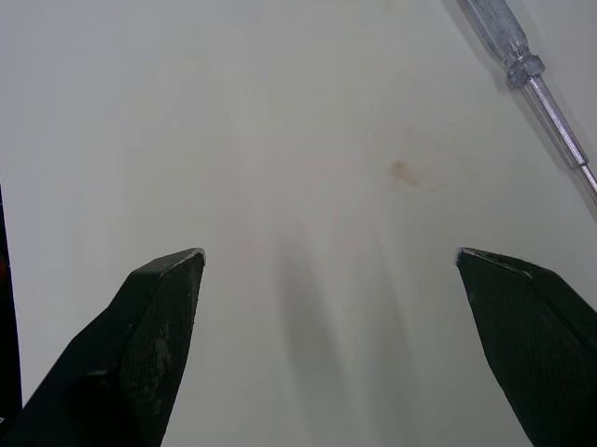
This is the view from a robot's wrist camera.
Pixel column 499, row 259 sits nine centimetres from the camera.
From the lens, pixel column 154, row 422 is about seven centimetres away.
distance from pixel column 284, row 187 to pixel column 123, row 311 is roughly eleven centimetres
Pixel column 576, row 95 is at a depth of fourteen centimetres.
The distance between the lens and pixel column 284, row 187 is sixteen centimetres.
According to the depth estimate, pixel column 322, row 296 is fifteen centimetres from the camera.
